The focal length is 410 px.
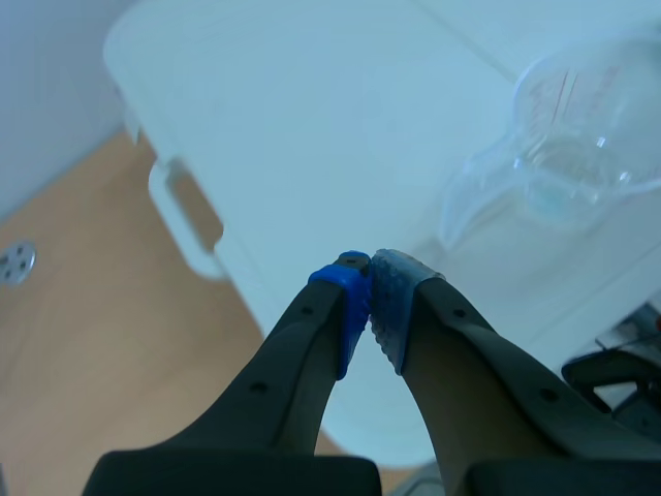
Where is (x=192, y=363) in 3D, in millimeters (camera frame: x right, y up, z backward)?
(-192, -146, -549)

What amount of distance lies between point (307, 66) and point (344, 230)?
172 mm

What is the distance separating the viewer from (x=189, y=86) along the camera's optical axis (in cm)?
40.1

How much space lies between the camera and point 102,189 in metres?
0.682

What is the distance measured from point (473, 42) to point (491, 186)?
0.138 m

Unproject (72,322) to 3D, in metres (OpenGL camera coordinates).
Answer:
(-0.395, -0.102, -0.609)

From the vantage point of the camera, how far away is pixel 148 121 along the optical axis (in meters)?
0.396

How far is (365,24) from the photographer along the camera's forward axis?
1.238 ft

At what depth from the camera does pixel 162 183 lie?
1.228 feet

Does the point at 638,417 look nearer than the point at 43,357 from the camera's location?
Yes

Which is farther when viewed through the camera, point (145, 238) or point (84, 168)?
point (84, 168)

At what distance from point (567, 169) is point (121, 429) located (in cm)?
59.4

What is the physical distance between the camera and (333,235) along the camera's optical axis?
0.317m

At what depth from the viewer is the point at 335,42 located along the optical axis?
1.242 feet

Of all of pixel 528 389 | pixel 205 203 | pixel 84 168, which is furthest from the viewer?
pixel 84 168

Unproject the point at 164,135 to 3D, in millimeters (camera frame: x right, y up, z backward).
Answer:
(-162, 115, -387)

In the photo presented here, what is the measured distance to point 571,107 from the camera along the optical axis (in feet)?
1.000

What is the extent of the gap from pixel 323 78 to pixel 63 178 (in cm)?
57.7

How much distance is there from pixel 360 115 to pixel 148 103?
22.0cm

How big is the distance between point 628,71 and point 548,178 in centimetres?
10.8

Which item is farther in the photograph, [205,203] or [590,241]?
[205,203]

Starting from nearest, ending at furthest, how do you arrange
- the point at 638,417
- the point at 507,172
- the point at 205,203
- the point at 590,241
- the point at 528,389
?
the point at 528,389 < the point at 590,241 < the point at 507,172 < the point at 205,203 < the point at 638,417

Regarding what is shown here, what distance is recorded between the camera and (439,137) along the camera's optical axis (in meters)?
0.323
